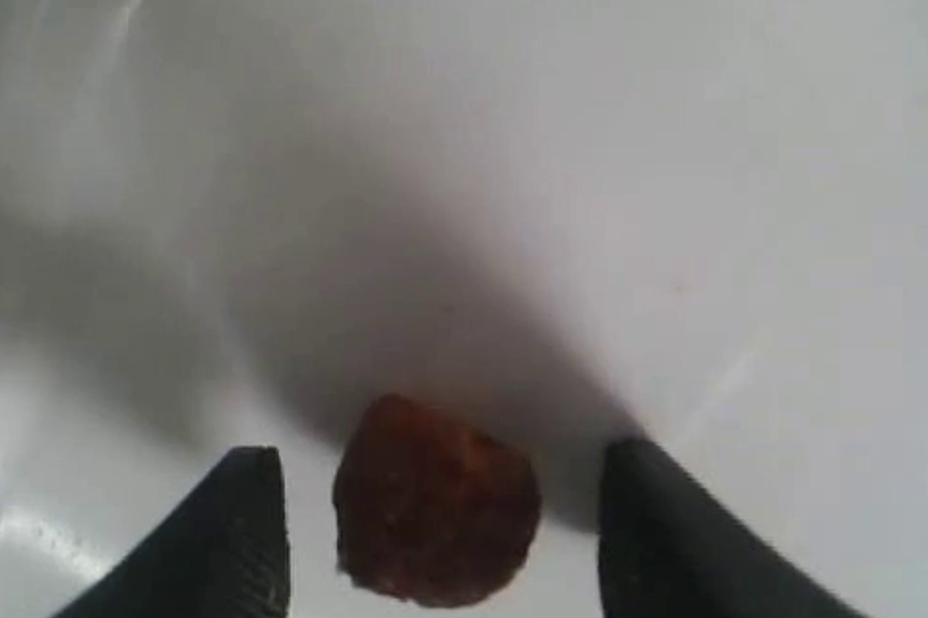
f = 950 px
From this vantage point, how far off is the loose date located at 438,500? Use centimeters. 10.7 cm.
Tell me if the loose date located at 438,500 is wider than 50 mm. No.
